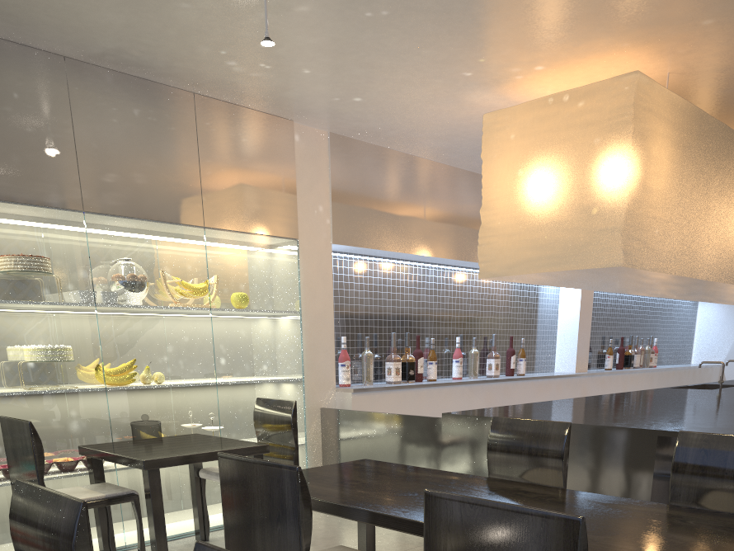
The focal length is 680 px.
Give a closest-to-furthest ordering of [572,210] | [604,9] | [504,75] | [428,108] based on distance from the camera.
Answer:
[604,9], [572,210], [504,75], [428,108]

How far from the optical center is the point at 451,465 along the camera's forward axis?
6.54 ft

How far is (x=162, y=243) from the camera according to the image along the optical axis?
2.08 metres

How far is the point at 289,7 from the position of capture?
1.72 m

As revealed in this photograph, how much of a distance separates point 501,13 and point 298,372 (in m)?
1.14

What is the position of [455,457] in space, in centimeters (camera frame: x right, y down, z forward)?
(26, 51, 198)

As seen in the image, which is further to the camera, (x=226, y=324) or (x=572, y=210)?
(x=226, y=324)

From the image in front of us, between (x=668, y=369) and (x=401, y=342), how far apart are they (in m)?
2.23

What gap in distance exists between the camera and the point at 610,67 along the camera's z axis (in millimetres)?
2032

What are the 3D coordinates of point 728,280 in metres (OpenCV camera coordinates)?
(1.18, 0.02, 2.36)

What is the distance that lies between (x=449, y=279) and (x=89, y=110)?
1.62m

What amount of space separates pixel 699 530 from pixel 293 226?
1755mm

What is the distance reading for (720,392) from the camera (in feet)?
9.28

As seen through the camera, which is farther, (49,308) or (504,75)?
(504,75)

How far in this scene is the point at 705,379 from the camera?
478 centimetres

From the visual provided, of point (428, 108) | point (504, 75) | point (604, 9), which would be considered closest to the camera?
point (604, 9)

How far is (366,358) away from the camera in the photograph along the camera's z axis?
265 cm

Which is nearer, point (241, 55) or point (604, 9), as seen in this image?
point (604, 9)

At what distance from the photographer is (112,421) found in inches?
74.4

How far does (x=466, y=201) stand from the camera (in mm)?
3058

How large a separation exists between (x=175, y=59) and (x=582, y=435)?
1.35 metres

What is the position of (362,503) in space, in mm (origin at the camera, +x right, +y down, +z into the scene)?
(-9, 345, 1054)

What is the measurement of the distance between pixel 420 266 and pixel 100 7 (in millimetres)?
1591
